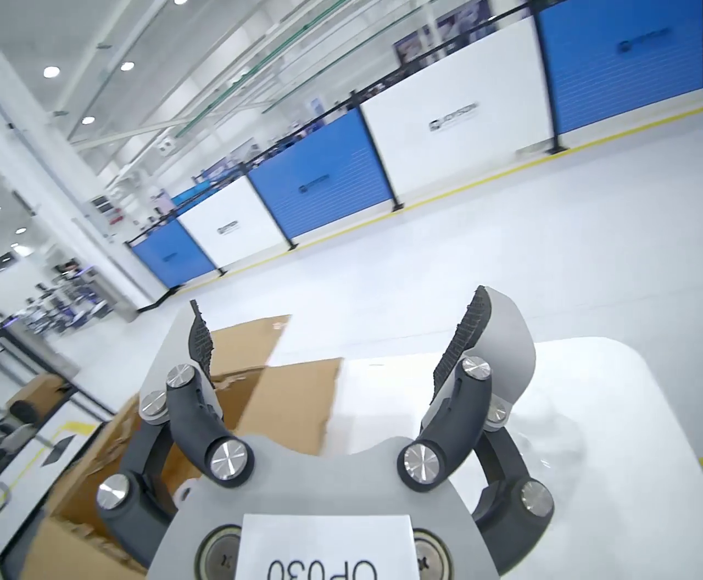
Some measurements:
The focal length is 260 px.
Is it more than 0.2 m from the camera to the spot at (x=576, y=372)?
yes
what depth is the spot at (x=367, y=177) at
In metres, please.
2.735
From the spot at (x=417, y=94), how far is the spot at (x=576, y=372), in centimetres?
260.0
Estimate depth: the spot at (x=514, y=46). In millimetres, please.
1833
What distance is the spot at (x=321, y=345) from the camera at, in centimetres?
164.0
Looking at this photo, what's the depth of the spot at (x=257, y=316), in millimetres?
2355
